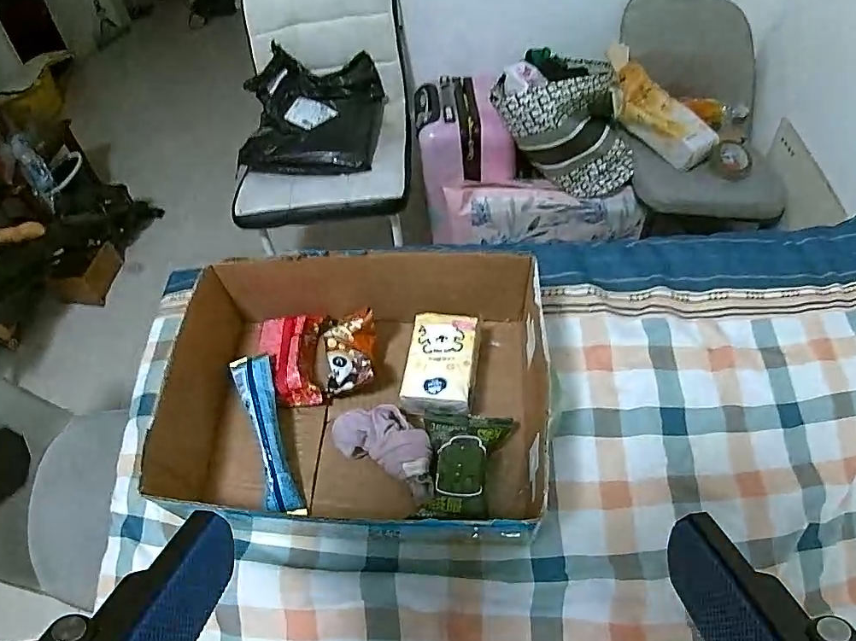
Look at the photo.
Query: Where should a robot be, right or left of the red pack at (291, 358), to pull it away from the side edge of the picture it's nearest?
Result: Right
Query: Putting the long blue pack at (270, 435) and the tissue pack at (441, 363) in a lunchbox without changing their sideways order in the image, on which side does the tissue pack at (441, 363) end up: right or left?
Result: Right
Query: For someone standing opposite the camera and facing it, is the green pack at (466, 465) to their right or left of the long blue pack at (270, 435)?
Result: Left
